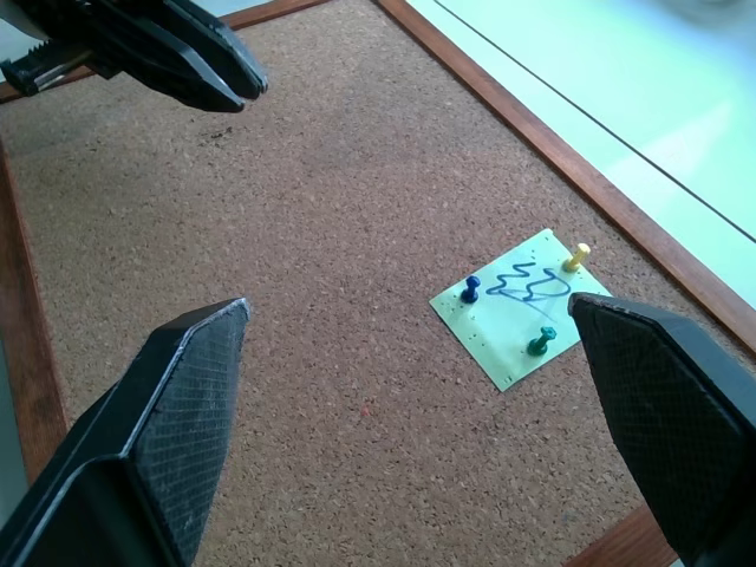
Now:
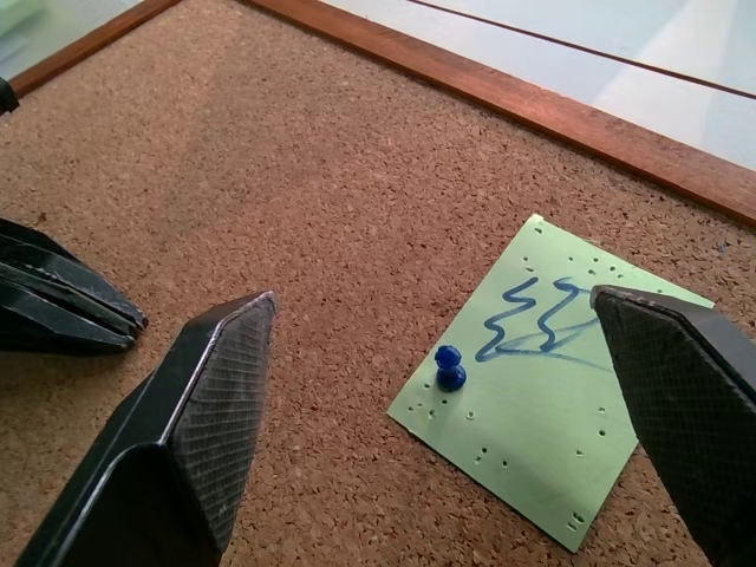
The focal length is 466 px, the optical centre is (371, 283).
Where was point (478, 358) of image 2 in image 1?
[487, 292]
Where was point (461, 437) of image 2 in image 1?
[466, 326]
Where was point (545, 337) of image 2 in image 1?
[527, 294]
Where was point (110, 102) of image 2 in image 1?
[281, 61]
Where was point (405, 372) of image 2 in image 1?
[444, 287]
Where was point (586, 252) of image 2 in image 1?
[567, 258]
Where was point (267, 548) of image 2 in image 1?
[350, 349]
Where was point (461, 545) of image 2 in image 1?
[452, 373]
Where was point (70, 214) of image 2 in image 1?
[248, 133]
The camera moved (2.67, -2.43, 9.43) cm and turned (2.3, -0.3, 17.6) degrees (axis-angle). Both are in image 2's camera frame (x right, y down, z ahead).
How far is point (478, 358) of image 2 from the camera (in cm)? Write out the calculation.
In image 1: (487, 292)
Lens distortion: small
Corrected for the turn = (487, 292) rotated by (-2.3, 0.3, -17.6) degrees = (490, 275)
Parallax in y = 275 - 358 = -83 px
Pixels from centre = 275 - 283 = -8 px
Depth = (focal length × move down - pixels from centre × move ahead) / parallax = (466 × (-2.43) - (-8) × 9.43) / (-83) = (-1132.38 - (-75.44)) / (-83) = -1056.94 / (-83) = 12.7 cm
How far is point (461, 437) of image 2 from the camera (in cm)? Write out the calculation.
In image 1: (466, 326)
Lens distortion: small
Corrected for the turn = (466, 326) rotated by (-2.3, 0.3, -17.6) degrees = (480, 313)
Parallax in y = 313 - 437 = -124 px
Pixels from centre = 313 - 283 = 30 px
Depth = (focal length × move down - pixels from centre × move ahead) / parallax = (466 × (-2.43) - 30 × 9.43) / (-124) = (-1132.38 - 282.9) / (-124) = -1415.28 / (-124) = 11.4 cm
